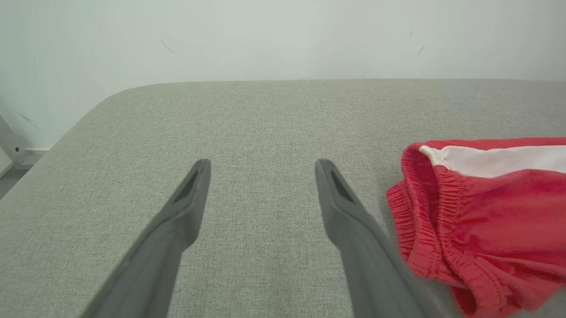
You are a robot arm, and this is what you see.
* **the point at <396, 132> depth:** 29.9 cm
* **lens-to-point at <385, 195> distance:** 23.6 cm
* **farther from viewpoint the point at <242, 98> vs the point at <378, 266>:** the point at <242, 98>
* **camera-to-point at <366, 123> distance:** 31.3 cm
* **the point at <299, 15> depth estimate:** 52.1 cm
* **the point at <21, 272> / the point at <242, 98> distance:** 29.1 cm
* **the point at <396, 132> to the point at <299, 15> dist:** 35.4 cm
